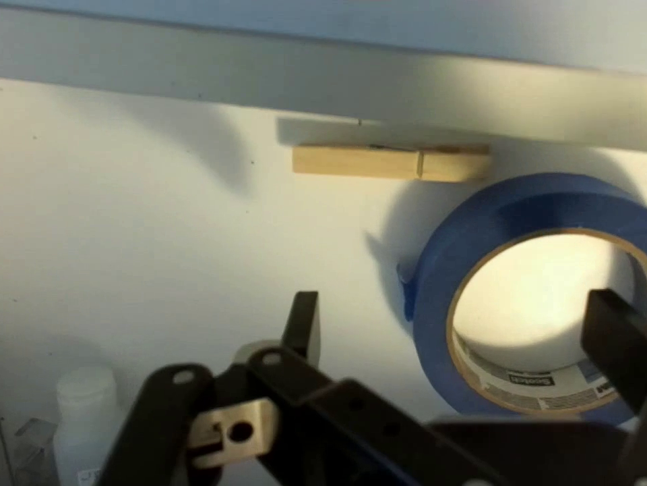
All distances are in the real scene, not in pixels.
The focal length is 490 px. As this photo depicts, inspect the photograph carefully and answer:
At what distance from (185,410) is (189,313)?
13.5cm

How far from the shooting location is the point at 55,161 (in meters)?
0.214

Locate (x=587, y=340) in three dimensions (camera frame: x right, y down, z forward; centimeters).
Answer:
(8.5, 3.1, 15.3)

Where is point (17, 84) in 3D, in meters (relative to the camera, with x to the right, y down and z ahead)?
(-0.120, -0.062, 0.205)

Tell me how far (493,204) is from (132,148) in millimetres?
142

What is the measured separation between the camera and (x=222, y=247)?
0.214m

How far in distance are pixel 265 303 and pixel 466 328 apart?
88 millimetres

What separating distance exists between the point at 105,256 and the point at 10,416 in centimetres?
12.1

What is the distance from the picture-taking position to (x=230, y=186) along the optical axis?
0.668 ft

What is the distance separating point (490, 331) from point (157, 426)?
0.152 meters

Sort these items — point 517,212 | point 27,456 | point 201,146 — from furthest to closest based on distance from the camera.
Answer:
point 27,456, point 201,146, point 517,212

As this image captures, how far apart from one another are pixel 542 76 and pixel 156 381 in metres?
0.100

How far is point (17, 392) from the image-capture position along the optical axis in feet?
0.878

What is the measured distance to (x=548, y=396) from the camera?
0.197 meters

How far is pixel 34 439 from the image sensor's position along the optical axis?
270mm

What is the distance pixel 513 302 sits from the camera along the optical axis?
0.654 ft

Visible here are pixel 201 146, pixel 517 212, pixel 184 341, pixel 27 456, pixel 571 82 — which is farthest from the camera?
pixel 27 456

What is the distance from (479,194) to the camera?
17.9 cm

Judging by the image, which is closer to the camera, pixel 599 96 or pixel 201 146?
pixel 599 96

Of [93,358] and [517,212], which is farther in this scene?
[93,358]

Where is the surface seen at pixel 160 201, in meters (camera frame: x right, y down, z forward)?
(-0.067, -0.017, 0.212)

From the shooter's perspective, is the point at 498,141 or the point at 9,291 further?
the point at 9,291

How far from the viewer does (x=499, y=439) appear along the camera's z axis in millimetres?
88
